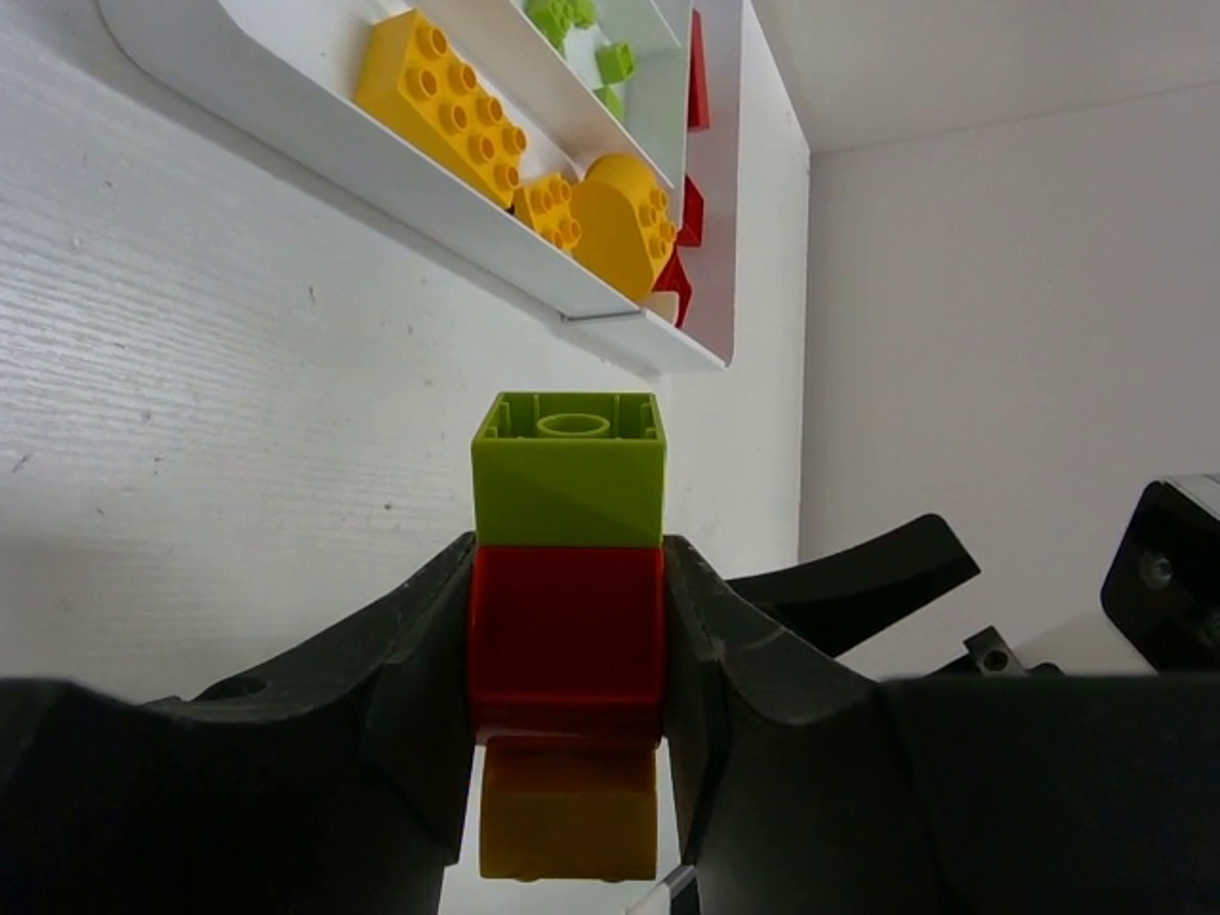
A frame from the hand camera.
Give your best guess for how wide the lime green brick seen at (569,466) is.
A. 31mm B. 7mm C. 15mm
A
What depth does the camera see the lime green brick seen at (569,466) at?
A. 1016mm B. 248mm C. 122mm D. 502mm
C
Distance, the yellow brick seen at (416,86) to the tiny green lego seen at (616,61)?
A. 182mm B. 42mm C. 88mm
A
